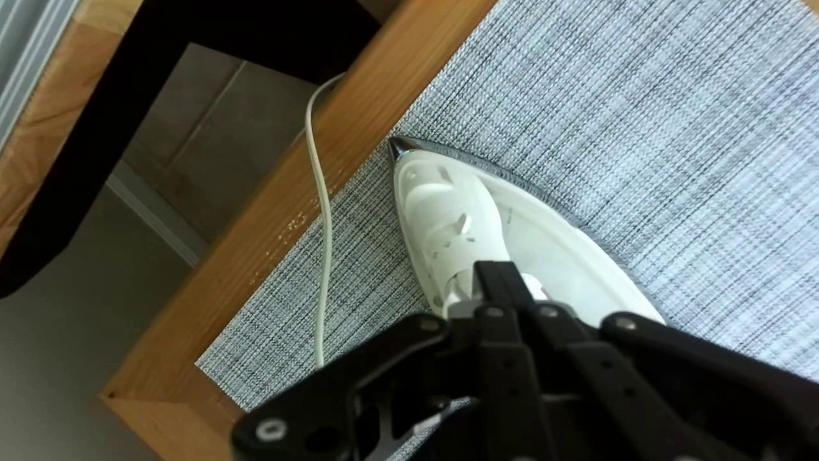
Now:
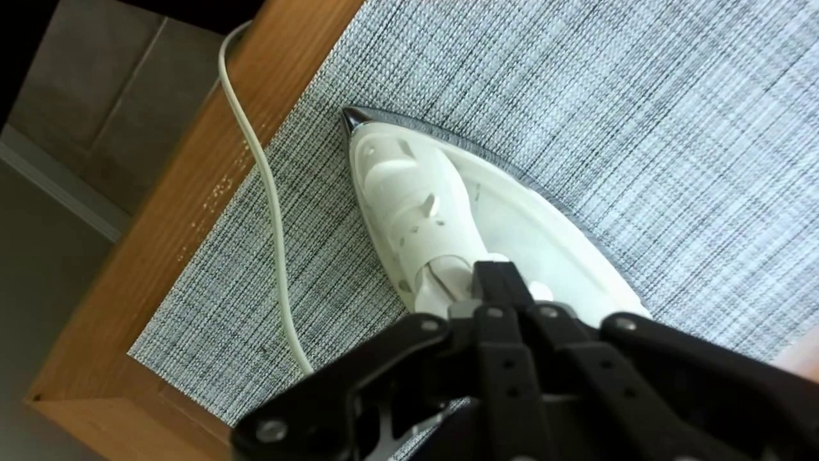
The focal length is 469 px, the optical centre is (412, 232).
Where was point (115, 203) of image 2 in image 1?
[183, 218]
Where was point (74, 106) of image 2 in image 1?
[159, 128]
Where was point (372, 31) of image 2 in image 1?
[445, 95]
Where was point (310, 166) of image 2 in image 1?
[377, 210]
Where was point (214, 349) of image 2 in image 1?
[271, 368]
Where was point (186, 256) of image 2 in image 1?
[257, 281]
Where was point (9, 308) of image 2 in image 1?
[84, 307]
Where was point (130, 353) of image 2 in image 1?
[197, 364]
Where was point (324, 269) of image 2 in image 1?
[380, 304]
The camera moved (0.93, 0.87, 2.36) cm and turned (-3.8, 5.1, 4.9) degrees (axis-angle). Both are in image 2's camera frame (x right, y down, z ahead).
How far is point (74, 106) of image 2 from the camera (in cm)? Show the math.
Same point in image 1: (159, 128)
Lens distortion: small
With the camera's turn undone = (159, 128) rotated by (3.8, -5.1, -4.9) degrees = (87, 114)
Parallax in x = 87 − 74 = 13 px
Pixels from centre = 87 − 412 = -325 px
Depth = (focal length × move right − pixels from centre × move ahead) / parallax = (469 × 0.93 − (-325) × 2.36) / 13 = (436.17 − (-767)) / 13 = 1203.17 / 13 = 92.6 cm
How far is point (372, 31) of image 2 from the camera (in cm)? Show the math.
Same point in image 1: (445, 95)
Lens distortion: small
With the camera's turn undone = (445, 95) rotated by (3.8, -5.1, -4.9) degrees = (390, 60)
Parallax in y = 60 − 31 = 29 px
Pixels from centre = 60 − 232 = -172 px
Depth = (focal length × move down − pixels from centre × move ahead) / parallax = (469 × 0.87 − (-172) × 2.36) / 29 = (408.03 − (-405.92)) / 29 = 813.95 / 29 = 28.1 cm
